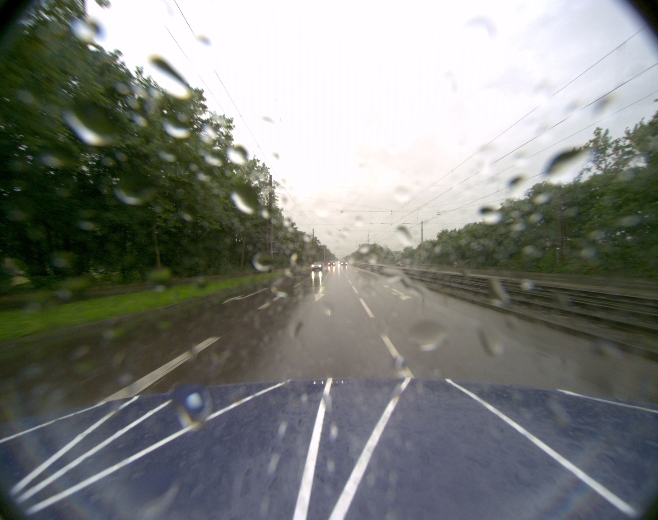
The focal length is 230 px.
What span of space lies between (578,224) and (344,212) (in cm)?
2740

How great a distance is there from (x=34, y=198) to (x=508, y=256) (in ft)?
151

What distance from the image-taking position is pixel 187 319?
720cm

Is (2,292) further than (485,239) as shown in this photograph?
No

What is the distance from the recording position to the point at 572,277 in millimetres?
21527

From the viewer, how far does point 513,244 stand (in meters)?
32.5

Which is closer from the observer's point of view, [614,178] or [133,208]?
[133,208]

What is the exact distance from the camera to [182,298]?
32.6 feet

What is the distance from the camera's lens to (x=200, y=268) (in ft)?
73.0

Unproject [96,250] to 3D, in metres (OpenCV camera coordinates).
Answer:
(-15.70, -0.79, 15.51)

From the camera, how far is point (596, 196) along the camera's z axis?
24756 mm

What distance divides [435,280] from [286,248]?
3365 centimetres

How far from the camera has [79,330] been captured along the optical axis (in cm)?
611

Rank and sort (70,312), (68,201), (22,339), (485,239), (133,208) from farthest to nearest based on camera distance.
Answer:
(485,239) → (133,208) → (68,201) → (70,312) → (22,339)

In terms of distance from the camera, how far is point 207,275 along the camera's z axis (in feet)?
76.8

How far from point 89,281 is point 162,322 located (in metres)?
11.5

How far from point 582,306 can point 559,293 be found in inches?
161

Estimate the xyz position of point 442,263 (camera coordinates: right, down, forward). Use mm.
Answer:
(24492, 181, 50583)

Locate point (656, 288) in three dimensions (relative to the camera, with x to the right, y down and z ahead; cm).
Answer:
(2604, 203, 1846)

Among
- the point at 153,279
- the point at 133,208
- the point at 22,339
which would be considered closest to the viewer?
the point at 22,339

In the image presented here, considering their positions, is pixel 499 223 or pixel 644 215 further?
pixel 499 223

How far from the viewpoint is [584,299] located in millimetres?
9440

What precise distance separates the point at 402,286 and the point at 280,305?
810cm
